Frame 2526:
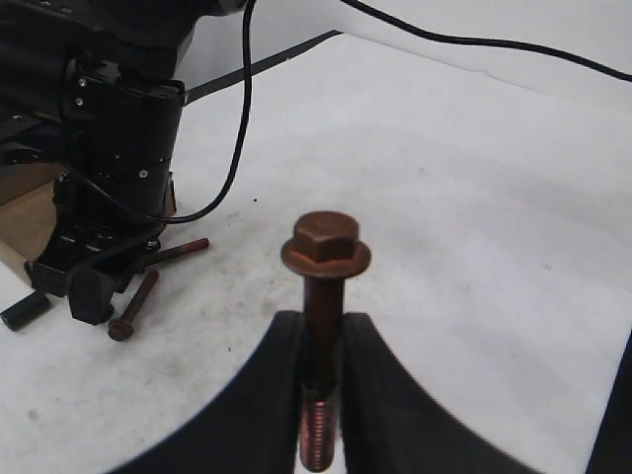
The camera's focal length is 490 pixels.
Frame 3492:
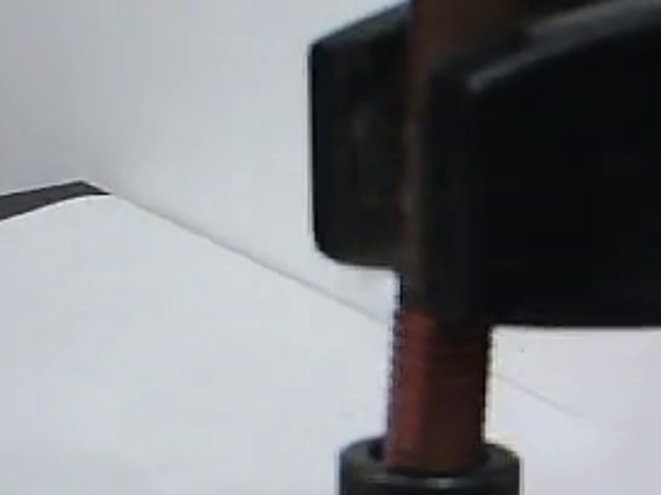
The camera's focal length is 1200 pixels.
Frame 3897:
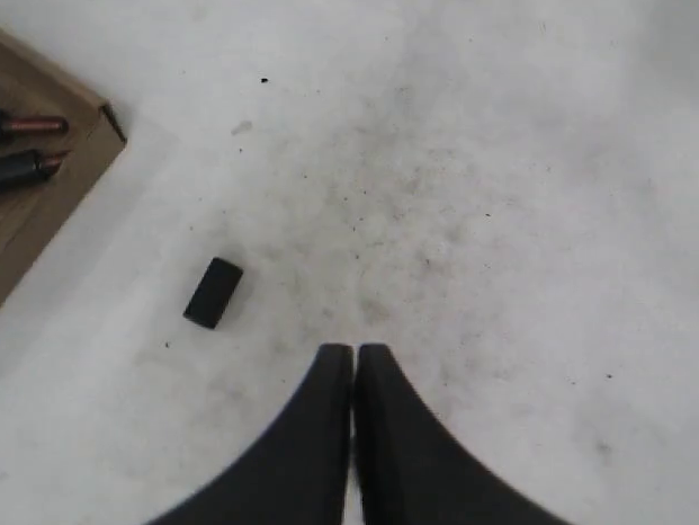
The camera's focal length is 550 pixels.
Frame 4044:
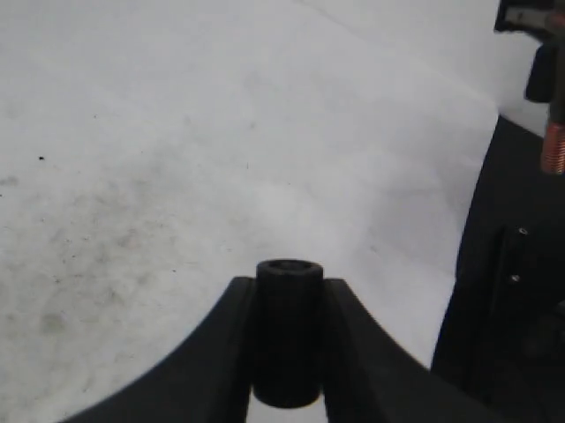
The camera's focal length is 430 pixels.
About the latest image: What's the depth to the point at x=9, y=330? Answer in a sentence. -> From where the picture was taken, the point at x=9, y=330 is about 28.4 cm away.
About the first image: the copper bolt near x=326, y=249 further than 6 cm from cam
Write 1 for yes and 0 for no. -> 1
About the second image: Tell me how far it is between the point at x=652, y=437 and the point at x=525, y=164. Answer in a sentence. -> A string stretched from the point at x=652, y=437 to the point at x=525, y=164 would measure 68.0 cm.
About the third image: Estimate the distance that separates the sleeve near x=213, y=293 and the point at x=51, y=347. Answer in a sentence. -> In the real scene, the sleeve near x=213, y=293 and the point at x=51, y=347 are separated by 8.9 cm, point to point.
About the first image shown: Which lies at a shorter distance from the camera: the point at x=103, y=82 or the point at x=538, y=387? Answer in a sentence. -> Of the point at x=103, y=82 and the point at x=538, y=387, the shallower in depth is the point at x=103, y=82.
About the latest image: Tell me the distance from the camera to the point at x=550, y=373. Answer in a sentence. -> The depth of the point at x=550, y=373 is 37.1 cm.
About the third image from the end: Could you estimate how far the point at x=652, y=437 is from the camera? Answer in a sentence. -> Seen from the camera, the point at x=652, y=437 lies at a depth of 73.7 cm.
